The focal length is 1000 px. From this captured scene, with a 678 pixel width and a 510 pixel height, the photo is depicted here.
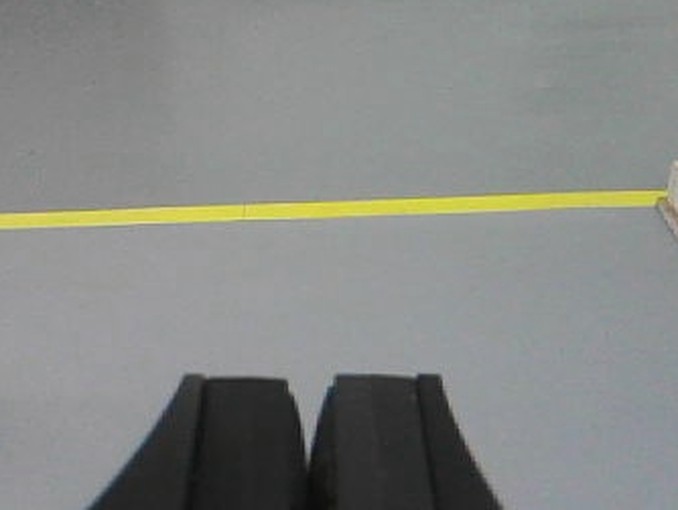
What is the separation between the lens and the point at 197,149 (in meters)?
2.036

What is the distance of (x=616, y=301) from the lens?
1588mm

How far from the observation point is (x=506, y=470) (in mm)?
1308

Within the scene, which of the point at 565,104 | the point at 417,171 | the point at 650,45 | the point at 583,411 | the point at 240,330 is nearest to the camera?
the point at 583,411

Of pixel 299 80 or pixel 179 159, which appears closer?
pixel 179 159

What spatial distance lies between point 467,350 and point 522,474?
24.6cm

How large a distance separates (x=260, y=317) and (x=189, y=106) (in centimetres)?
78.7

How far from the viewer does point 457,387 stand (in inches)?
55.74

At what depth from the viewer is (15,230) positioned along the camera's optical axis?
1.798 metres

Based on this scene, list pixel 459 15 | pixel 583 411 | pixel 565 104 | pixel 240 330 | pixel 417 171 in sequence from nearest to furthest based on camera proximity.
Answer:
pixel 583 411
pixel 240 330
pixel 417 171
pixel 565 104
pixel 459 15

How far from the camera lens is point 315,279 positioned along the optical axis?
1657 mm

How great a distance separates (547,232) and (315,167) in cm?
48.1

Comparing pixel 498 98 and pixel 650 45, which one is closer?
pixel 498 98

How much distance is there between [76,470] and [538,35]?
1654mm

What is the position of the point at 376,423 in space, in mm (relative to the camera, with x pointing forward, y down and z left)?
(115, 19, -4)

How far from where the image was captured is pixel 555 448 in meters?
1.338

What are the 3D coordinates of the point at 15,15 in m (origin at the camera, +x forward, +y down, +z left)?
(2.683, -0.653, 0.882)

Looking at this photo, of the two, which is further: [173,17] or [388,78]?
[173,17]

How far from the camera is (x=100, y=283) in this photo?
166.0 centimetres

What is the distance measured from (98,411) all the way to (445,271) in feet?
1.977

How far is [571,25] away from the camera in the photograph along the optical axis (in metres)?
2.528

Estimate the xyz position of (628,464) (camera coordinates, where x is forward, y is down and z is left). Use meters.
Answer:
(1.312, 0.265, -0.367)

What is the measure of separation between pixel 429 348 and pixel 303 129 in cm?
75.0
